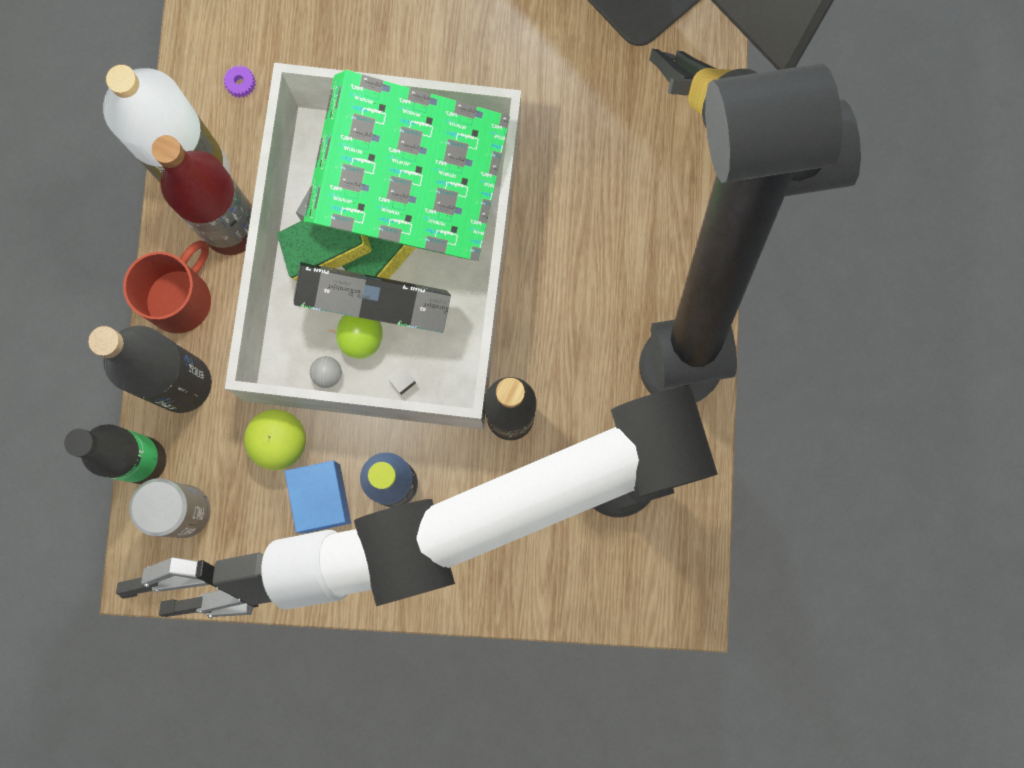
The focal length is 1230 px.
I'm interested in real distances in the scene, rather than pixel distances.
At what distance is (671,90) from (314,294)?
19.16 inches

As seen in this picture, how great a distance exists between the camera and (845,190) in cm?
237.5

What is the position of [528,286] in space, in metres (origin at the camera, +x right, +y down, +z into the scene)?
(0.021, -0.124, 1.572)

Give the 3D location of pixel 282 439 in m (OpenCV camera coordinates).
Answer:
(-0.275, 0.066, 1.477)

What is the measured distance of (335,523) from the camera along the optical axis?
4.826 feet

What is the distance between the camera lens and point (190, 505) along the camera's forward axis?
1.431 m

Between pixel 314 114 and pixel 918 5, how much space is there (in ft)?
4.592

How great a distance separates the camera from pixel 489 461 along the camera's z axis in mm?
1540

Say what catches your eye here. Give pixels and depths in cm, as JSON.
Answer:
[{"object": "bottle", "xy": [117, 453], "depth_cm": 137.9}, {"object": "ball", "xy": [325, 372], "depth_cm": 151.4}]

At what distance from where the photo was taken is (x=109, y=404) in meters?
2.316

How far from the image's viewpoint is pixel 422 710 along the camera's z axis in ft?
7.337

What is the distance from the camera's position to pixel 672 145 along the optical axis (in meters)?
1.599

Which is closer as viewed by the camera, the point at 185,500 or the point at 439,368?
the point at 185,500

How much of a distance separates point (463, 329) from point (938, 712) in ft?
4.141

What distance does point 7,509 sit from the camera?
2.288 metres

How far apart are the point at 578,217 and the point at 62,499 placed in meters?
1.236

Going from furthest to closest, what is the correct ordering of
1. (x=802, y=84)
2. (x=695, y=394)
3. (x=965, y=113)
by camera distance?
(x=965, y=113) > (x=695, y=394) > (x=802, y=84)
